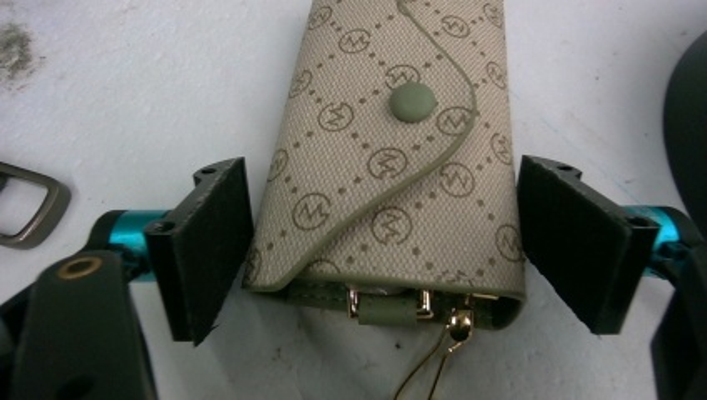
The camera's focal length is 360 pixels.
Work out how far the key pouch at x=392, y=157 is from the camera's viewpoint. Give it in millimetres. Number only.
76
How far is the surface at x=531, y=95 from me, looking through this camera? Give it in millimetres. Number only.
121
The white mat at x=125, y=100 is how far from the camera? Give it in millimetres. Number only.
121
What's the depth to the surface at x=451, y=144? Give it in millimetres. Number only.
77
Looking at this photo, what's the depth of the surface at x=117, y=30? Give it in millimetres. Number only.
134
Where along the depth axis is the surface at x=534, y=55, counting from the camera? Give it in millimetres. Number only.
128
